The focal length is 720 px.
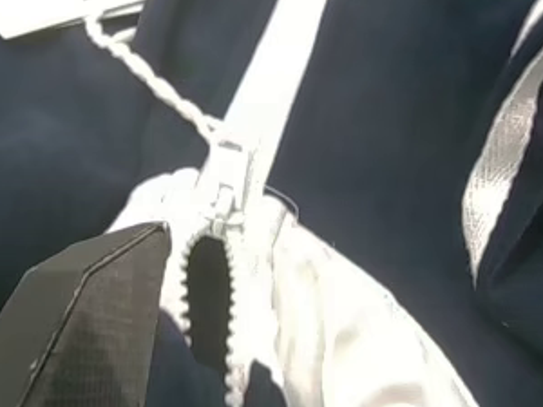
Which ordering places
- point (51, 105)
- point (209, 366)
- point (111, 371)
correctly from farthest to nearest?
point (51, 105)
point (209, 366)
point (111, 371)

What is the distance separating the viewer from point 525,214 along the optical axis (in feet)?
0.558

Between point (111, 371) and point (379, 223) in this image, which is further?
point (379, 223)

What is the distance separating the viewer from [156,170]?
7.14 inches

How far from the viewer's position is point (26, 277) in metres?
0.081

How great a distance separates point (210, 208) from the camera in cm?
16.3

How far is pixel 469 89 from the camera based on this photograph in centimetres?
19.9

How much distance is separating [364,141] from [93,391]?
0.131 meters

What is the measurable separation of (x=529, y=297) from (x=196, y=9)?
0.428 ft

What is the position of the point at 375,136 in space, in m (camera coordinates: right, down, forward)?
(0.029, -0.018, 0.194)

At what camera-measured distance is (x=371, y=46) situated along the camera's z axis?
0.211 metres

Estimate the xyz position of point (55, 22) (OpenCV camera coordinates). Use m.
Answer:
(-0.066, -0.056, 0.226)

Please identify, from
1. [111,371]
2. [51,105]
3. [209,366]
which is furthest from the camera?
[51,105]

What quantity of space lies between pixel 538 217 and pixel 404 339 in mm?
49

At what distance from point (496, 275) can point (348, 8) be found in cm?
9.7

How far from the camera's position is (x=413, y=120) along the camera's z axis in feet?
0.642

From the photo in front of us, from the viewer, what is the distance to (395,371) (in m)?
0.152

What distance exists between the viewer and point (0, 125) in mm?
200

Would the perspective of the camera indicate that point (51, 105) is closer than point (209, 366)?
No

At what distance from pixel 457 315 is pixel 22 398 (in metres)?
0.125

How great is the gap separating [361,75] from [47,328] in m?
0.151

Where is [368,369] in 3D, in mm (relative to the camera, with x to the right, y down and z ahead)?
(21, 36, 153)

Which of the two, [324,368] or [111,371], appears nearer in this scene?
[111,371]
